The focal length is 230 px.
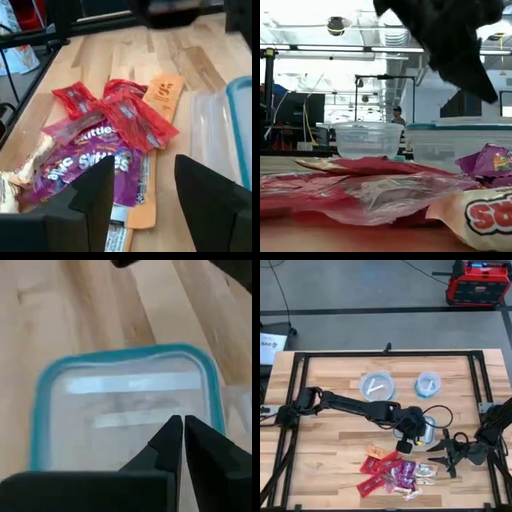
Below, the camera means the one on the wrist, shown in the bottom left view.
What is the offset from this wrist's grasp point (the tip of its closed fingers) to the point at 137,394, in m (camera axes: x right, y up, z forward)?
(-0.016, 0.011, 0.128)

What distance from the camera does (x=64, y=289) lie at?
30.2cm

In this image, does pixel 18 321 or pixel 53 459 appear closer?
pixel 53 459

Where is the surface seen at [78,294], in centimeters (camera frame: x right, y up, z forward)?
(-5.7, 11.3, 29.4)

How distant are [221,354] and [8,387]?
237mm

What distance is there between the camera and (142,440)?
218 millimetres

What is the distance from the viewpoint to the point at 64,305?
295 millimetres

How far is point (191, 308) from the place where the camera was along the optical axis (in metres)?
0.252

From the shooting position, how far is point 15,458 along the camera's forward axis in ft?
0.808

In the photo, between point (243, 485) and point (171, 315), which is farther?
point (171, 315)

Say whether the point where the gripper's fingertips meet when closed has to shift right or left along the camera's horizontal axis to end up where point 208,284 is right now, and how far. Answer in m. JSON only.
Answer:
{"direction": "right", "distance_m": 0.069}

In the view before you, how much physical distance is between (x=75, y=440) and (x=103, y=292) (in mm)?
178

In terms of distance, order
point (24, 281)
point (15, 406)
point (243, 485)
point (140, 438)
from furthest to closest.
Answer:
point (24, 281) → point (15, 406) → point (140, 438) → point (243, 485)

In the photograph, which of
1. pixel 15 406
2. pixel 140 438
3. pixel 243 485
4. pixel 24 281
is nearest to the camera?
pixel 243 485

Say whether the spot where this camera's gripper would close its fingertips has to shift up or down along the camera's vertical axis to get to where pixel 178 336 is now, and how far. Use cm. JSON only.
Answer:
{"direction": "up", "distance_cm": 7.4}

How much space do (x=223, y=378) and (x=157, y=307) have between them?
114mm

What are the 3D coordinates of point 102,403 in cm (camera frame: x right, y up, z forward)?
(-2.3, -1.8, 24.1)

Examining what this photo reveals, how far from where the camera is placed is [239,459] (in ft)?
0.196

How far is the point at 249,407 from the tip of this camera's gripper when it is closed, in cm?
13.2

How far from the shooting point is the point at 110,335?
0.266 metres

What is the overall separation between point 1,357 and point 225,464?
29.2 cm

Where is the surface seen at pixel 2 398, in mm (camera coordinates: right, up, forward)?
(-133, -13, 272)

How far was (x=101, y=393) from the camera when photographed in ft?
0.804

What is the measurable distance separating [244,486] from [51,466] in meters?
0.220

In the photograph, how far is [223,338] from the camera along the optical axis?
23.1 cm
